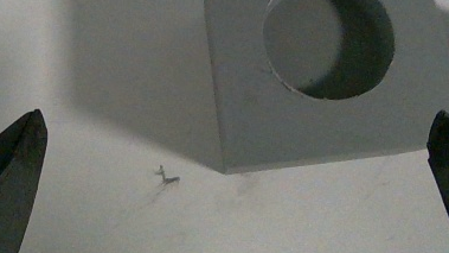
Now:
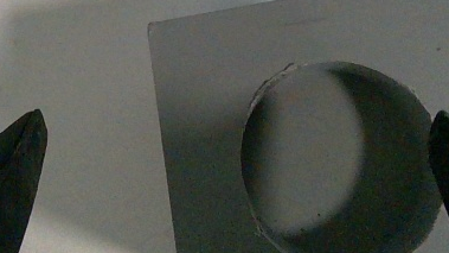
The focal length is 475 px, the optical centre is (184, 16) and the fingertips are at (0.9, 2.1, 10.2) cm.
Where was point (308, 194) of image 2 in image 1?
[304, 64]
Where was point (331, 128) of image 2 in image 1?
[321, 26]
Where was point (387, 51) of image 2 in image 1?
out of view
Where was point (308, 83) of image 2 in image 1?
out of view
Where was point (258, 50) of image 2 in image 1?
out of view
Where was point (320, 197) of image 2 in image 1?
[312, 67]
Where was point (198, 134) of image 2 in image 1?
[235, 13]
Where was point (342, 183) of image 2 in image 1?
[327, 59]
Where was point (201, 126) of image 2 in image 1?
[237, 8]
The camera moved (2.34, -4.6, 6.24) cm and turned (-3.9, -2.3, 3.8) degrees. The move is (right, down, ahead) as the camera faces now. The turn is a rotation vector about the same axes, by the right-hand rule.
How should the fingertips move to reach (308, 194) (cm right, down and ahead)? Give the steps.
Match in image 1: (304, 64)
Lens distortion: small
With the camera's turn undone = (304, 64) rotated by (3.9, 2.3, -3.8) degrees = (326, 23)
Disparity in y = 23 - 194 = -171 px
Pixels from centre = 23 - 16 = 7 px
Depth = (focal length * move down - pixels from centre * move ahead) / disparity = (475 * (-4.6) - 7 * 6.24) / (-171) = (-2185 - 43.68) / (-171) = -2228.68 / (-171) = 13.0 cm
Right of the camera = (x - centre x) * depth / focal length = (308 - 184) * 13.0 / 475 = 3.4 cm
Down from the camera = (y - centre y) * depth / focal length = (194 - 16) * 13.0 / 475 = 4.9 cm
From the fingertips = (right, down, depth) - fingertips = (3.4, 4.9, 13.0) - (0.9, 2.1, 10.2) = (2.5, 2.8, 2.8) cm
If I closed now, would that point be between the fingertips? no
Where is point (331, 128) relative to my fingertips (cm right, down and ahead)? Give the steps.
Match in image 1: (321, 26)
Lens distortion: small
With the camera's turn undone = (321, 26) rotated by (3.9, 2.3, -3.8) degrees = (341, -16)
Disparity in y = -16 - 128 = -144 px
Pixels from centre = -16 - 16 = -32 px
Depth = (focal length * move down - pixels from centre * move ahead) / disparity = (475 * (-4.6) - (-32) * 6.24) / (-144) = (-2185 - (-199.68)) / (-144) = -1985.32 / (-144) = 13.8 cm
Right of the camera = (x - centre x) * depth / focal length = (331 - 184) * 13.8 / 475 = 4.3 cm
Down from the camera = (y - centre y) * depth / focal length = (128 - 16) * 13.8 / 475 = 3.3 cm
From the fingertips = (right, down, depth) - fingertips = (4.3, 3.3, 13.8) - (0.9, 2.1, 10.2) = (3.4, 1.2, 3.6) cm
If I closed now, would that point be between the fingertips? no
